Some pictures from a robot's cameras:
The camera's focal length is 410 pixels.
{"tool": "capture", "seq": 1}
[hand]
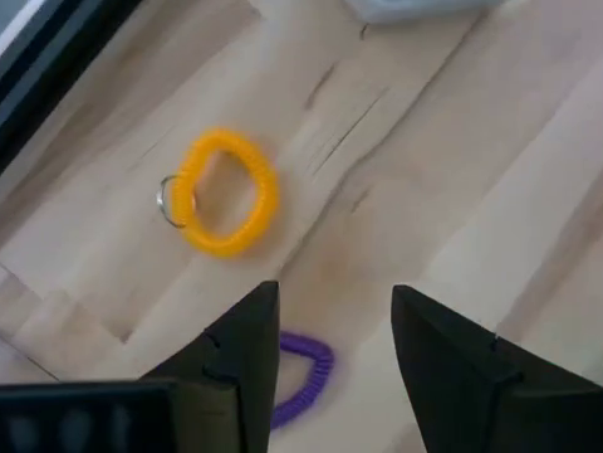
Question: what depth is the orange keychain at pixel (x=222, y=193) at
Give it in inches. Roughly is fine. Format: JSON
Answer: {"result_in": 8}

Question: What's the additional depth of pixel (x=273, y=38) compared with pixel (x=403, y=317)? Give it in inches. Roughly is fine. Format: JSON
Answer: {"result_in": 4}

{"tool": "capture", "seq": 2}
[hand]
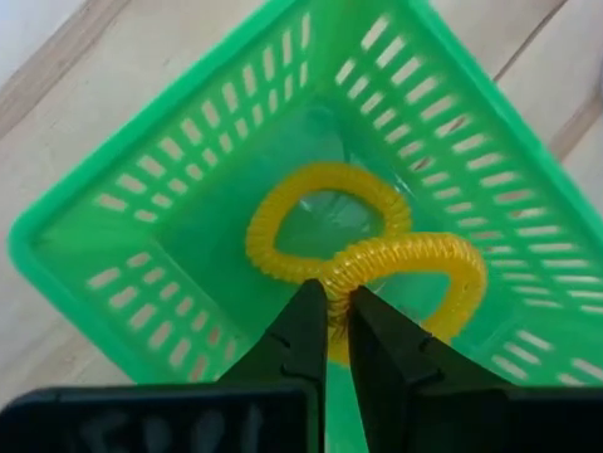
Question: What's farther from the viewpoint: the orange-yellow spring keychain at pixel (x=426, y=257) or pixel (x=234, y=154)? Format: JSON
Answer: {"result": "pixel (x=234, y=154)"}

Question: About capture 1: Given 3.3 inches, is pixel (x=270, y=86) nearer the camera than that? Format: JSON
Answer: {"result": false}

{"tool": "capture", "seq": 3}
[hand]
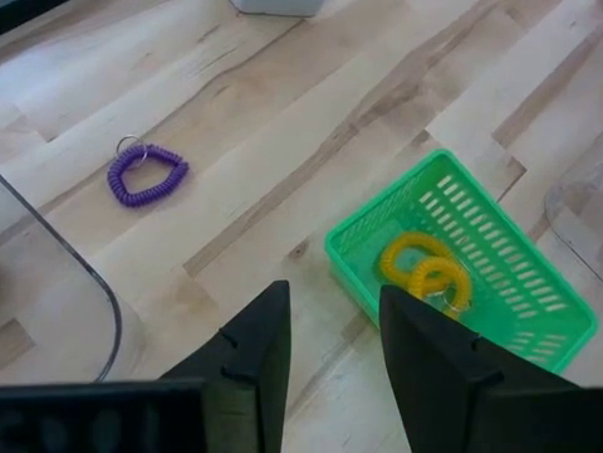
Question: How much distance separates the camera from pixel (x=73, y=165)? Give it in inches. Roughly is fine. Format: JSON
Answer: {"result_in": 11}

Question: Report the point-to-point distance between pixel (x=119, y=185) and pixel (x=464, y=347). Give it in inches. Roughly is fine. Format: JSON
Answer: {"result_in": 11}

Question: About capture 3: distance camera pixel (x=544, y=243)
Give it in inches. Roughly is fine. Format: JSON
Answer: {"result_in": 13}

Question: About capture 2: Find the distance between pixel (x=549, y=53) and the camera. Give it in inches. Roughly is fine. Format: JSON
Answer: {"result_in": 7}

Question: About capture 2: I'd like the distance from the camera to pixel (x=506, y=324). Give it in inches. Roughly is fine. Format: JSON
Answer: {"result_in": 6}

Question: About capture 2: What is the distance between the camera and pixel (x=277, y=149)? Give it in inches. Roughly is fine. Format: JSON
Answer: {"result_in": 6}

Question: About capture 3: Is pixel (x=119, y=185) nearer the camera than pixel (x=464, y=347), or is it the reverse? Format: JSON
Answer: {"result": "pixel (x=464, y=347)"}

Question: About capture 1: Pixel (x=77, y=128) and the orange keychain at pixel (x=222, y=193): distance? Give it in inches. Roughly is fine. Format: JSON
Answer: {"result_in": 3}

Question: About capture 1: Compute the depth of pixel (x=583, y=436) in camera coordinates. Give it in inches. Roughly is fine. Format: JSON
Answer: {"result_in": 2}

